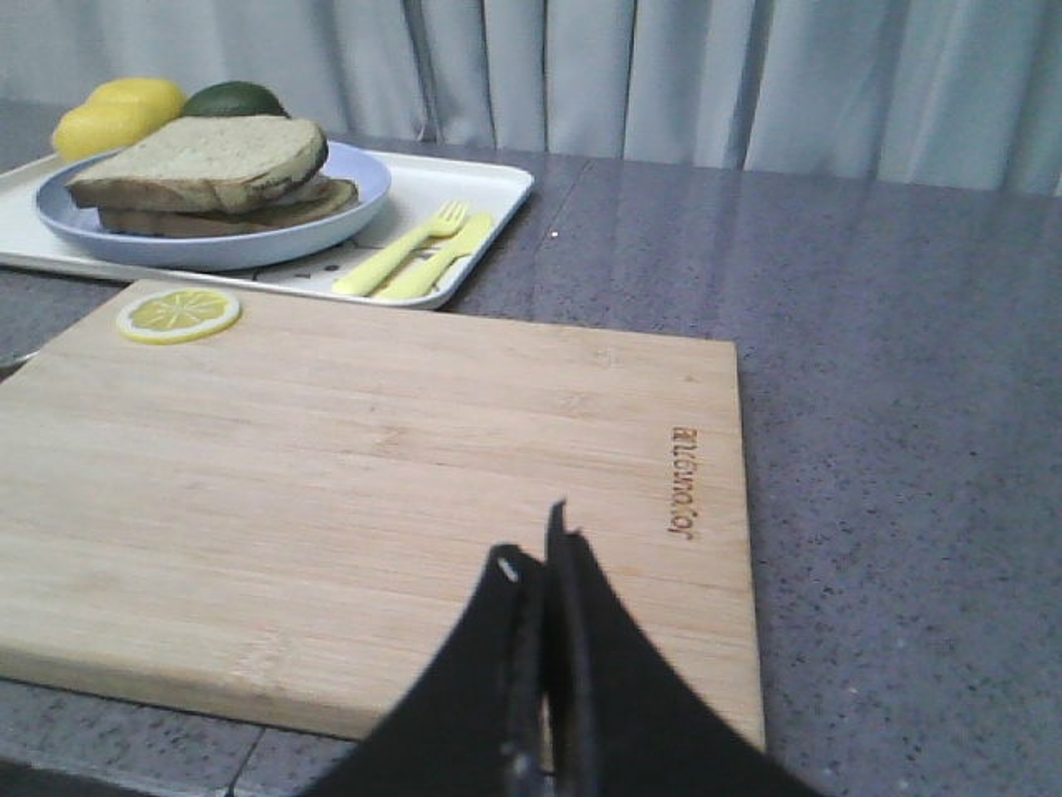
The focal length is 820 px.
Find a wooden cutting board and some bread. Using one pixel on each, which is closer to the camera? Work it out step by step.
Wooden cutting board: pixel (253, 515), depth: about 29.5 cm
Bread: pixel (201, 165), depth: about 51.0 cm
Depths: 29.5 < 51.0
Closer: wooden cutting board
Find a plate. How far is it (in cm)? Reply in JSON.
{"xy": [226, 253], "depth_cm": 47.7}
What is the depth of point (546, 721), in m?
0.11
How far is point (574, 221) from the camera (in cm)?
61.6
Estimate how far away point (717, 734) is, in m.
0.07
